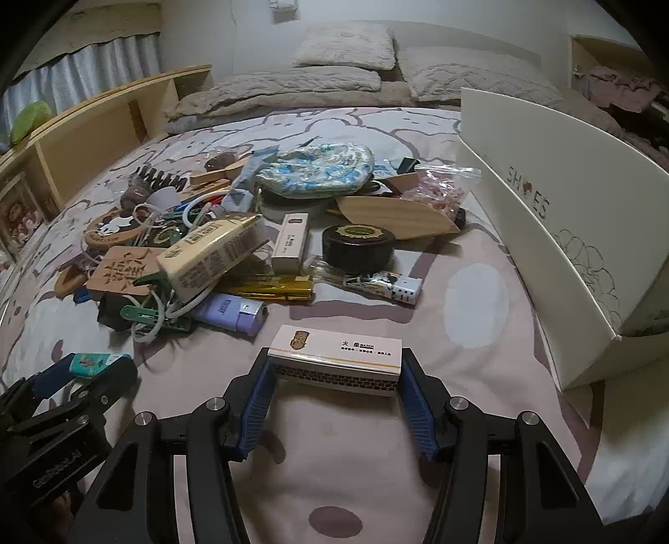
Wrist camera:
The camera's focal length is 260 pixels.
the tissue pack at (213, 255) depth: 147 millimetres.
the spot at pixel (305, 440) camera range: 100 millimetres.
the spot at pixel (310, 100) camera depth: 679 millimetres.
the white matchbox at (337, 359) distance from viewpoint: 99 millimetres.
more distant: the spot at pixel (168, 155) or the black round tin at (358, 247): The spot at pixel (168, 155).
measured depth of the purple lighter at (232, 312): 147 millimetres.
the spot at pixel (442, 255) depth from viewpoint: 174 millimetres.
